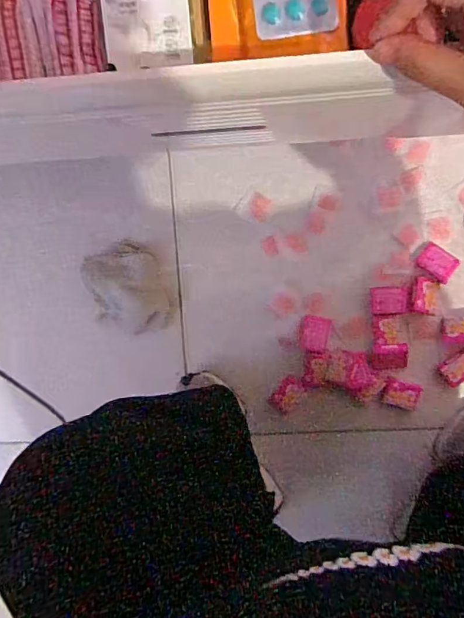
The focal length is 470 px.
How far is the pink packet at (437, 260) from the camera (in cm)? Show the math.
Edges: (417, 251), (453, 274)
Real size ~ 6.1 cm
Size in pixels = sqrt((453 - 417)**2 + (274 - 251)**2) = 43 px
Distance = focal length * real size / size in pixels = 470 * 6.1 / 43 = 66.7 cm
